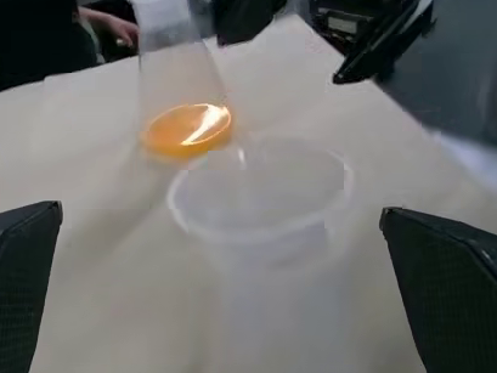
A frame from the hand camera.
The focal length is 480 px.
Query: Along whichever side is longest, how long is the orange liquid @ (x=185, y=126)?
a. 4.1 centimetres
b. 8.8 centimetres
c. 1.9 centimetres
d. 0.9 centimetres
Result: b
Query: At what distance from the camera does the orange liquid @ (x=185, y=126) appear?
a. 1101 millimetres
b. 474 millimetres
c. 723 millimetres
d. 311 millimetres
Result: b
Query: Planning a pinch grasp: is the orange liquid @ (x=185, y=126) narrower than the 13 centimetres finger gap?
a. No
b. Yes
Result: b
